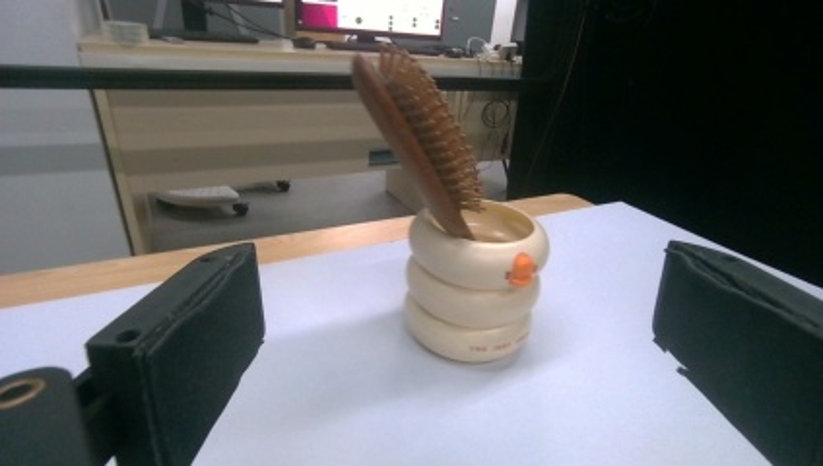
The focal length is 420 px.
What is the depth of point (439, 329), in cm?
30.8
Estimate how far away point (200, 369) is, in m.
0.07
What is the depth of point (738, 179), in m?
1.17
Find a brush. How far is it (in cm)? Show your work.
Location: (395, 86)
Endpoints: (398, 156), (454, 123)
Apparent size = √((454 - 398)² + (156 - 123)²) = 65 px
True size ≈ 3.8 cm
Distance = focal length · true size / apparent size = 420 · 3.8 / 65 = 24.6 cm
